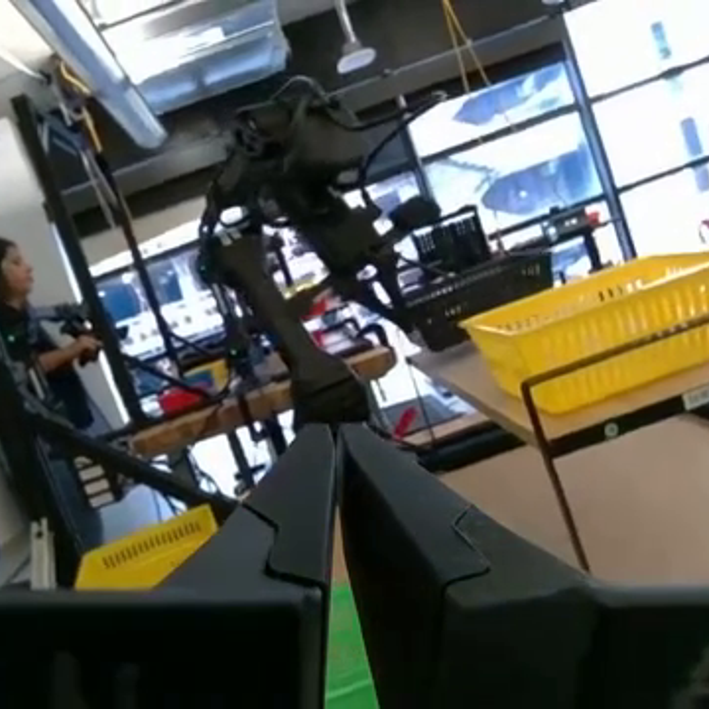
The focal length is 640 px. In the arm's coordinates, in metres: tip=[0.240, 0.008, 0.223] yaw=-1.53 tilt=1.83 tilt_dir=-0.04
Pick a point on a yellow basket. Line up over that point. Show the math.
Yellow basket: pixel (654, 292)
Going straight down, the gripper lands: below the picture
Offset right in the picture ≈ 0.188 m
Offset up in the picture ≈ 0.241 m
Picture right, in the arm's axes = (cos(yaw), sin(yaw)) = (cos(-1.53), sin(-1.53)) = (0.041, -0.999)
Picture up, in the arm's axes = (-sin(yaw), cos(yaw)) = (0.999, 0.041)
Move = offset right · picture right + offset up · picture up = 0.188 · (0.041, -0.999) + 0.241 · (0.999, 0.041) = (0.248, -0.178) m
New position = tip + move = (0.240, 0.008) + (0.248, -0.178) = (0.488, -0.170) m
Length of the move = √(0.248² + (-0.178)²) = 0.305 m
Lined up to begin with (within 0.02 m)? 0.305 ≥ 0.02, so no
